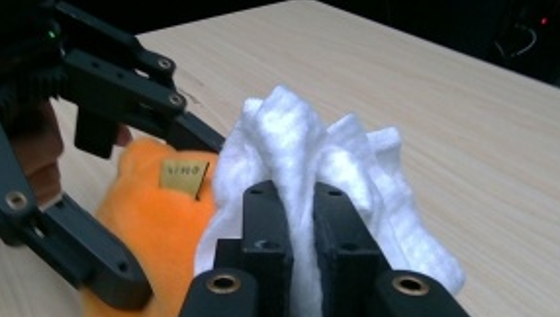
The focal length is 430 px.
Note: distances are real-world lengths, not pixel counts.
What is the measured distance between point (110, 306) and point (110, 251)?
1.6 cm

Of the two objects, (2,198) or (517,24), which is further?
(517,24)

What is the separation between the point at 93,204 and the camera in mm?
296

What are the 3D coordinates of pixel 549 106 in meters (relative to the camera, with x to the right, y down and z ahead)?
(0.273, -0.052, 0.457)

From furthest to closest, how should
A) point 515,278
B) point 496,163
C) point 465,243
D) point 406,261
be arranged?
1. point 496,163
2. point 465,243
3. point 515,278
4. point 406,261

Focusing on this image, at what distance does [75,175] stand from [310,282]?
0.288 meters

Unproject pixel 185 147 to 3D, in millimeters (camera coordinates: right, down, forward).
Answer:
(-40, -4, 176)

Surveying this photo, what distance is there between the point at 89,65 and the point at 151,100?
0.095 ft

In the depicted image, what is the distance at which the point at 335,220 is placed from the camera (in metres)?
0.085

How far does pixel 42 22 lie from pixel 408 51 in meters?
0.469

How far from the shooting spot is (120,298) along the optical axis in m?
0.110

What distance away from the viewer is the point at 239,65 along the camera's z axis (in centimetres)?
49.6

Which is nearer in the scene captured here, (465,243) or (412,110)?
(465,243)

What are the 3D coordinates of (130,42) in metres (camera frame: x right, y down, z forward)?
(-0.069, -0.053, 0.193)

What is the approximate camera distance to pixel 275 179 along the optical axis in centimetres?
10.0

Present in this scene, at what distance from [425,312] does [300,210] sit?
0.038 m

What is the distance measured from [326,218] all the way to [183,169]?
0.077 metres

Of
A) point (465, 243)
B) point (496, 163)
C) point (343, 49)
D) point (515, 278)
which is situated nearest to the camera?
point (515, 278)

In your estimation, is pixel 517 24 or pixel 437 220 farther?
pixel 517 24

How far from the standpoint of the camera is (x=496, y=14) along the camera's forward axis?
1.475 m

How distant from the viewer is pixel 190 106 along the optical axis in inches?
16.23

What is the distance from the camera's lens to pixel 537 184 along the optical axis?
0.347m

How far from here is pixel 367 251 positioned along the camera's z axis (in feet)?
0.240
